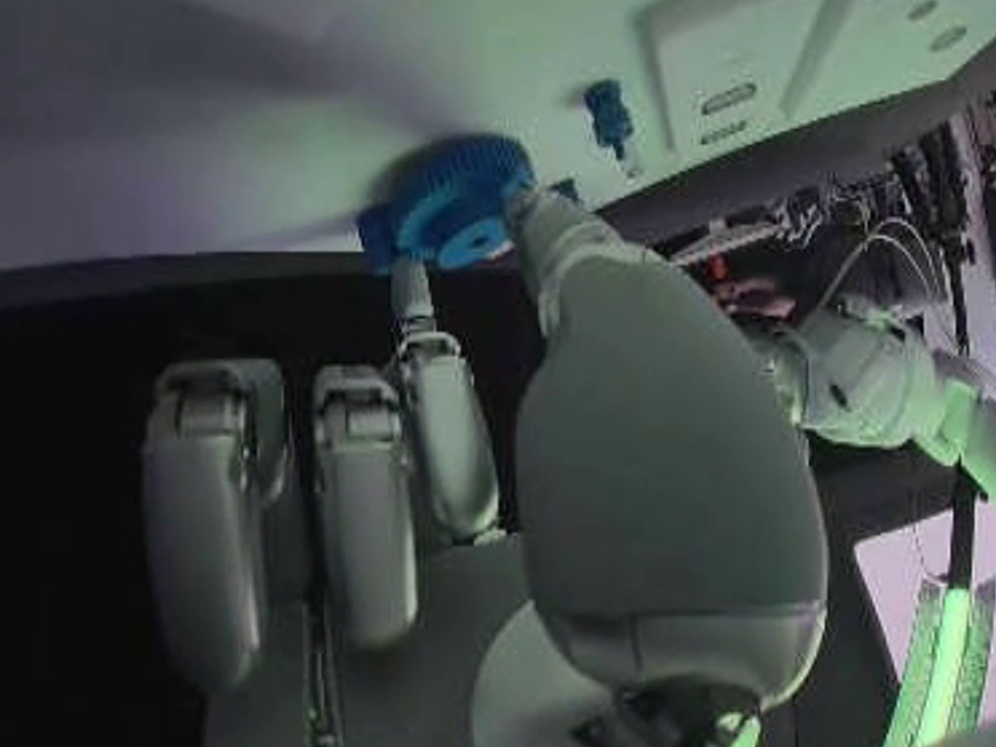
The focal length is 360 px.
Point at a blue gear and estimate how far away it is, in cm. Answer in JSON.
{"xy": [448, 212], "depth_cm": 13.5}
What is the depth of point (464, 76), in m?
0.090
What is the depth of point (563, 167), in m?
0.173
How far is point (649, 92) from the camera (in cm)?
12.1
